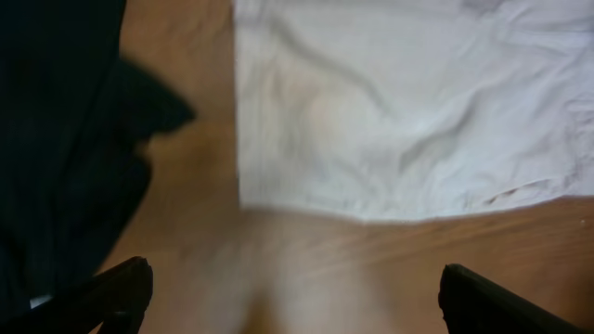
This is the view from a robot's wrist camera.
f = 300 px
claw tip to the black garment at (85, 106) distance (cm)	35.8
